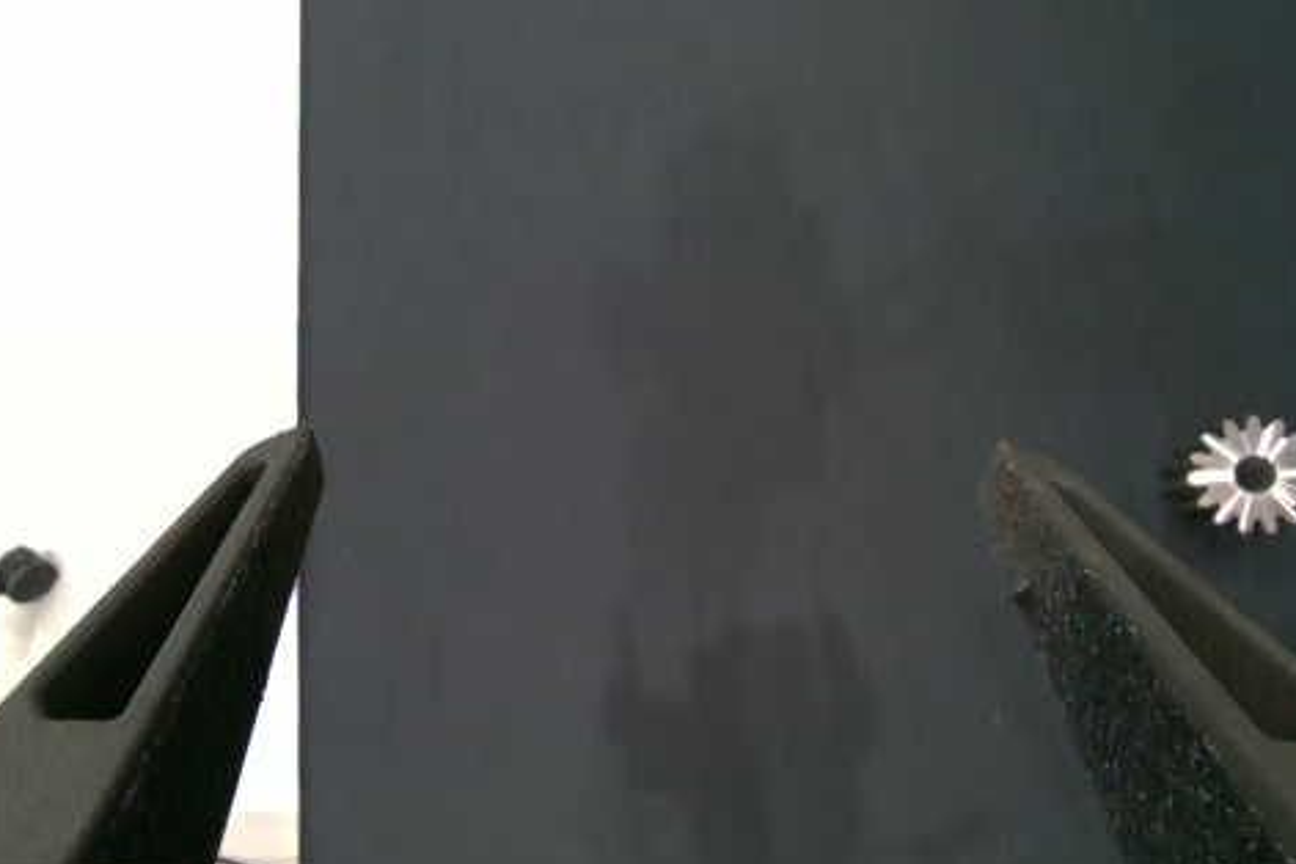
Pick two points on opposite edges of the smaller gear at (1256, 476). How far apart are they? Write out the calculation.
True span ≈ 4.8 cm
Opposite edges: (1232, 422), (1278, 525)
Span in the image = √((1278 − 1232)² + (525 − 422)²) = 113 px
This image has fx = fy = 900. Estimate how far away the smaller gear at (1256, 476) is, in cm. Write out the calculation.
Depth = focal length × true span ÷ span in the image = 900 × 4.8 ÷ 113 = 38.2 cm
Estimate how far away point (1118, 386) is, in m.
0.419
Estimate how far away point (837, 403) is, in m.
0.445
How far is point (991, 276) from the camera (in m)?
0.436
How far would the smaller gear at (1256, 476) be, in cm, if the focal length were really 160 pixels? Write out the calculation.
Depth = focal length × true span ÷ span in the image = 160 × 4.8 ÷ 113 = 6.8 cm
